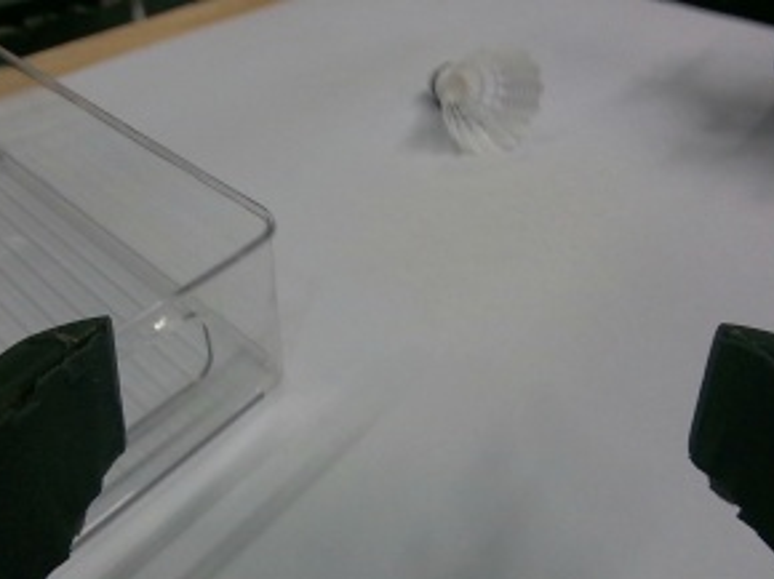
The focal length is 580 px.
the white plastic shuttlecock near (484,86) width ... 6 cm
